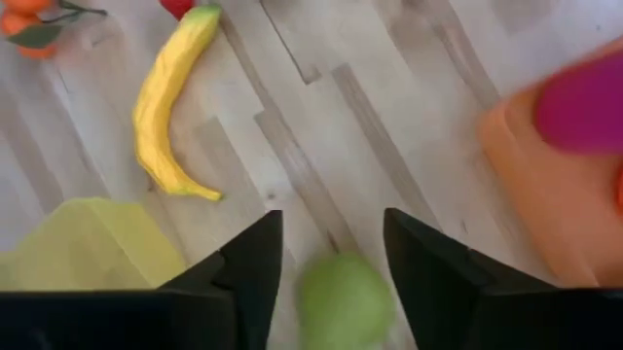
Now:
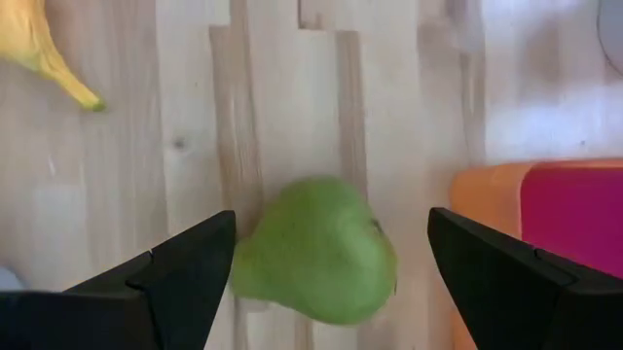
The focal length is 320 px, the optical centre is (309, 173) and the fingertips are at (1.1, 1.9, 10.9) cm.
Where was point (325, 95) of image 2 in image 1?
[345, 119]
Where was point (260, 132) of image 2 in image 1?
[315, 166]
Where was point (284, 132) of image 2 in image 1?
[330, 158]
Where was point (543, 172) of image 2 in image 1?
[551, 88]
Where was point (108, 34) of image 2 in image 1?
[207, 154]
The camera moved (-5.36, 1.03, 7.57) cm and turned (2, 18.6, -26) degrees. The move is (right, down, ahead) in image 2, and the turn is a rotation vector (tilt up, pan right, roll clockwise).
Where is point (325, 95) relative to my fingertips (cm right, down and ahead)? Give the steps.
In image 1: (345, 119)
Lens distortion: small
With the camera's turn undone = (345, 119) rotated by (-2, -18.6, 26) degrees = (261, 128)
Parallax in x = 261 − 325 = -64 px
Pixels from centre = 261 − 309 = -48 px
Depth = (focal length × move right − pixels from centre × move ahead) / parallax = (320 × (-5.36) − (-48) × 7.57) / (-64) = (-1715.2 − (-363.36)) / (-64) = -1351.84 / (-64) = 21.1 cm
Right of the camera = (x − centre x) × depth / focal length = (325 − 309) × 21.1 / 320 = 1.1 cm
Down from the camera = (y − centre y) × depth / focal length = (95 − 173) × 21.1 / 320 = -5.1 cm
From the fingertips = (right, down, depth) − fingertips = (1.1, -5.1, 21.1) − (1.1, 1.9, 10.9) = (0.0, -7.0, 10.2) cm
Would closing now pinch that exact spot? no
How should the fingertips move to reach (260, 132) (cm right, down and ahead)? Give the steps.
In image 1: (315, 166)
Lens distortion: small
With the camera's turn undone = (315, 166) rotated by (-2, -18.6, 26) degrees = (212, 156)
Parallax in x = 212 − 260 = -48 px
Pixels from centre = 212 − 309 = -97 px
Depth = (focal length × move right − pixels from centre × move ahead) / parallax = (320 × (-5.36) − (-97) × 7.57) / (-48) = (-1715.2 − (-734.29)) / (-48) = -980.91 / (-48) = 20.4 cm
Right of the camera = (x − centre x) × depth / focal length = (260 − 309) × 20.4 / 320 = -3.1 cm
Down from the camera = (y − centre y) × depth / focal length = (132 − 173) × 20.4 / 320 = -2.6 cm
From the fingertips = (right, down, depth) − fingertips = (-3.1, -2.6, 20.4) − (1.1, 1.9, 10.9) = (-4.2, -4.5, 9.5) cm
Would closing now pinch that exact spot? no
